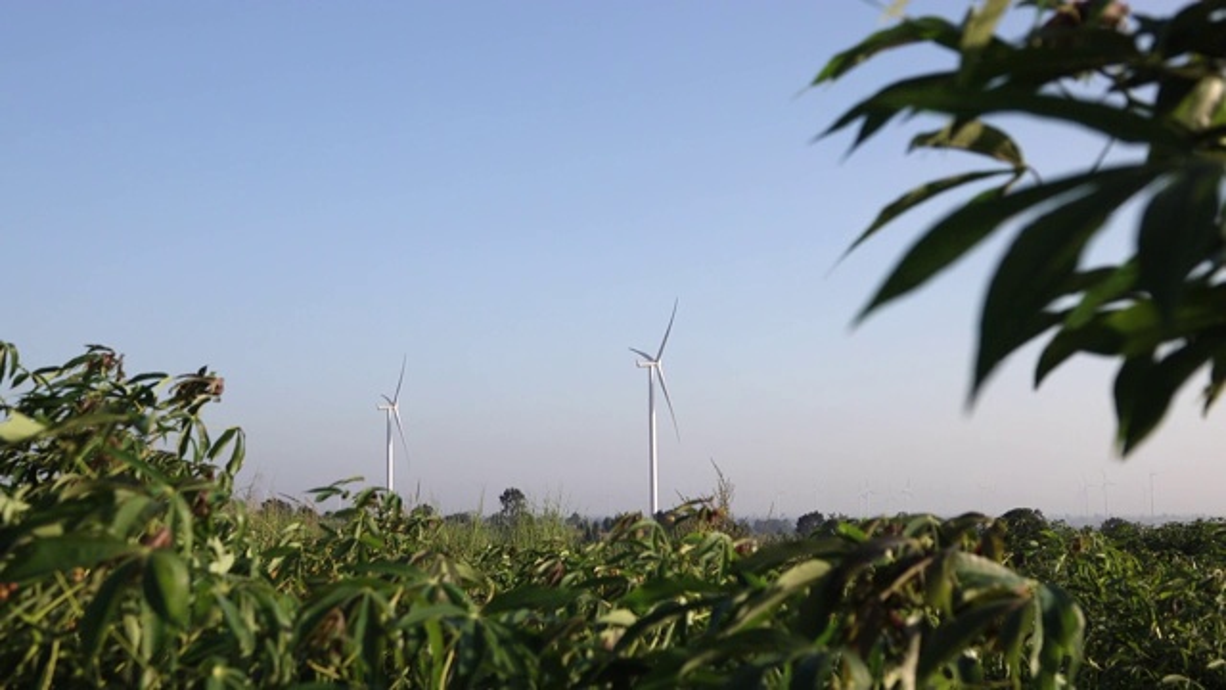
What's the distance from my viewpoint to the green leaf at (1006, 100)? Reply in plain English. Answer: Looking through the camera, the green leaf at (1006, 100) is about 96.5 cm away.
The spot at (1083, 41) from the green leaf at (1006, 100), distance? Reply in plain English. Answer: Straight-line distance, the spot at (1083, 41) to the green leaf at (1006, 100): 8.9 cm.
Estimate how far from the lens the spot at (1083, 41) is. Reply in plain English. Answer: The spot at (1083, 41) sits 103.2 cm from the camera.
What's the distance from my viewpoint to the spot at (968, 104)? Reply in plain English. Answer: The range from the camera to the spot at (968, 104) is 97.8 cm.
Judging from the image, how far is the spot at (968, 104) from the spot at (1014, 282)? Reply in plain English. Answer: The distance of the spot at (968, 104) from the spot at (1014, 282) is about 8.1 cm.
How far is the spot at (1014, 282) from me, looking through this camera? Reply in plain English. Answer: From the look of it, the spot at (1014, 282) is 96.7 cm from the camera.
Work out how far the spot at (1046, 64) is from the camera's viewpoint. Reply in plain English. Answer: The range from the camera to the spot at (1046, 64) is 102.2 cm.
